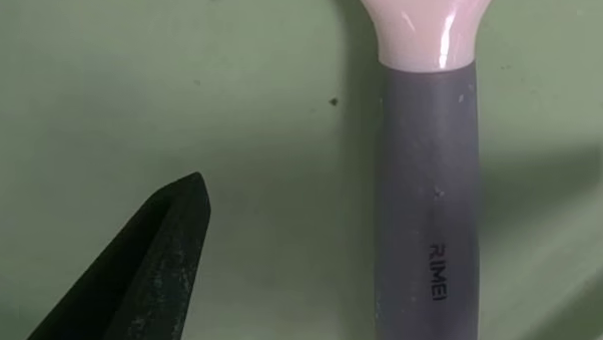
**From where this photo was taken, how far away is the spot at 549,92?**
12.5 centimetres

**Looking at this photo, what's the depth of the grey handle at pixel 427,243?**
11.9 centimetres

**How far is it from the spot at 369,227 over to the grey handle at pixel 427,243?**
2.4 centimetres

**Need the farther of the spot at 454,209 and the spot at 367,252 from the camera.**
The spot at 367,252

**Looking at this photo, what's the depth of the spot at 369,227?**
14.1 centimetres

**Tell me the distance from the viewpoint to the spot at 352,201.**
13.8 centimetres

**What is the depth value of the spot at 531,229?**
14.0 centimetres

